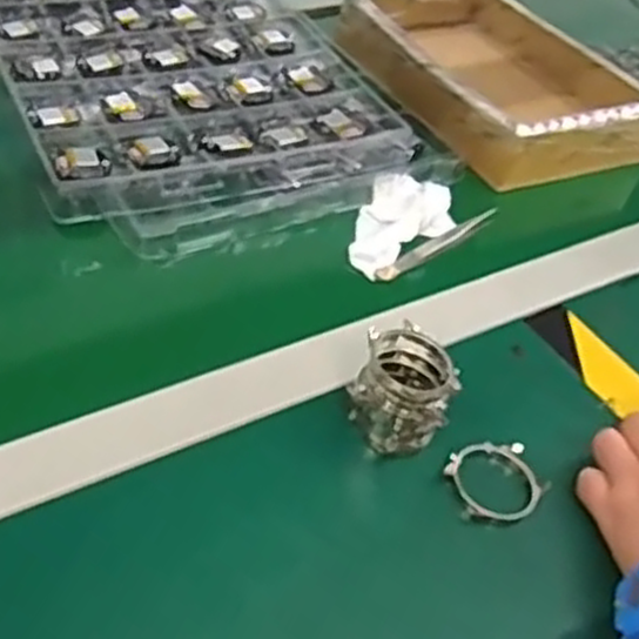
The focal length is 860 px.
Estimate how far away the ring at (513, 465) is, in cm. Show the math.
Edge pixels: (443, 477), (537, 477)
Real size across the view ≈ 5.2 cm
Apparent size = 537 - 443 = 94 px
Distance = focal length · real size / apparent size = 860 · 5.2 / 94 = 47.6 cm
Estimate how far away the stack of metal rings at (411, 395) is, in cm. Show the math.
Edge pixels: (406, 319), (405, 455)
Real size across the view ≈ 7.7 cm
Apparent size = √((406 - 405)² + (455 - 319)²) = 136 px
Distance = focal length · real size / apparent size = 860 · 7.7 / 136 = 48.7 cm
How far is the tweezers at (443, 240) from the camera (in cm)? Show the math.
Edge pixels: (374, 276), (497, 212)
Real size across the view ≈ 10.3 cm
Apparent size = √((497 - 374)² + (276 - 212)²) = 139 px
Distance = focal length · real size / apparent size = 860 · 10.3 / 139 = 63.7 cm
